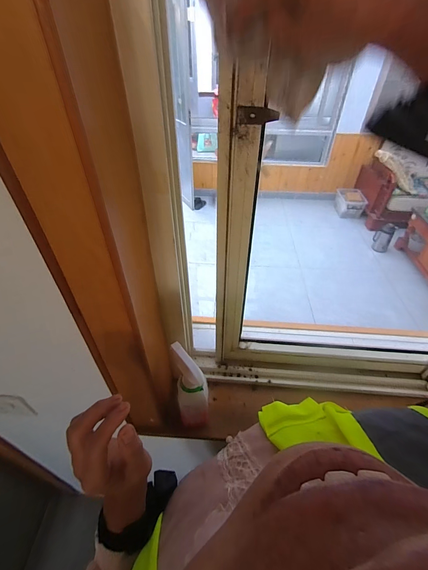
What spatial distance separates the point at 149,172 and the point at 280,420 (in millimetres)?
348

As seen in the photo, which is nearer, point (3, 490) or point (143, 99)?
point (143, 99)

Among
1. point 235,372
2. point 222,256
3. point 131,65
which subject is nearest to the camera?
point 131,65

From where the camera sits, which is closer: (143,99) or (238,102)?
(143,99)

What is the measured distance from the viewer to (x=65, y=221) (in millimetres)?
271

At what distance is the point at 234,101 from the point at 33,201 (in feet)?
0.844

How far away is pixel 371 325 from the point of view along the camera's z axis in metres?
2.356

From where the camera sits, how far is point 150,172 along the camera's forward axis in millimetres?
344

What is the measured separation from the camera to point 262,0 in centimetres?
21.5

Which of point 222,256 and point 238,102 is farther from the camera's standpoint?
point 222,256

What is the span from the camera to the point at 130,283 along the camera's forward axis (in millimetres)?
342

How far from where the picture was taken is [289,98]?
0.306m

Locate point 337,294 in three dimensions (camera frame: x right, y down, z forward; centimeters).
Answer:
(116.7, 9.1, 256.3)

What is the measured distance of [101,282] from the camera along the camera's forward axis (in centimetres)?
32.2

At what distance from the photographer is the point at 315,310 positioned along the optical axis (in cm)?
230.8

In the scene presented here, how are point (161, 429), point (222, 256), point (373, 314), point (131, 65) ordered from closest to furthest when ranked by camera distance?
1. point (131, 65)
2. point (222, 256)
3. point (161, 429)
4. point (373, 314)

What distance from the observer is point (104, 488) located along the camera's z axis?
0.892 ft

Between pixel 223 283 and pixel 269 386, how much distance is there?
1.011ft

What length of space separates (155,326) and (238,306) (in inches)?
7.37

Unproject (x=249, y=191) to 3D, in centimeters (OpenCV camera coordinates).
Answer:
(5.4, -14.4, 41.5)

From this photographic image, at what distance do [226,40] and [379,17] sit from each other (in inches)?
5.01

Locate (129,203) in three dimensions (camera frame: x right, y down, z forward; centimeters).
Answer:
(-10.0, -9.8, 32.2)

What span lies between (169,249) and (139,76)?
0.214m
